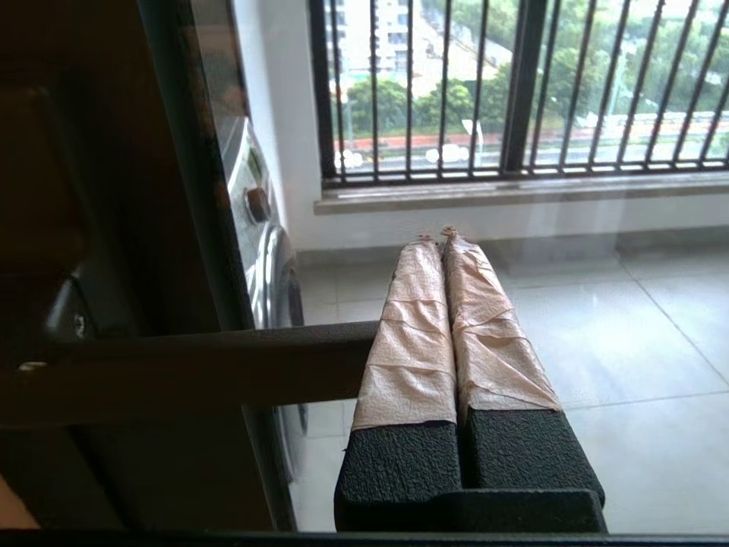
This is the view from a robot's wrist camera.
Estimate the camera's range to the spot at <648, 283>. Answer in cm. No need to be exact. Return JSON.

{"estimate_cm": 192}

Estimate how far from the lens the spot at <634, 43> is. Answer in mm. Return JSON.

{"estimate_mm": 1759}

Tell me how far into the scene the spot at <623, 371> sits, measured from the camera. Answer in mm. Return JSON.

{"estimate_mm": 1551}

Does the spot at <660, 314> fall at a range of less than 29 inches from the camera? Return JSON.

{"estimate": false}

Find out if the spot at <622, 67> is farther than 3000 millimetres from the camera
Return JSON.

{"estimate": false}

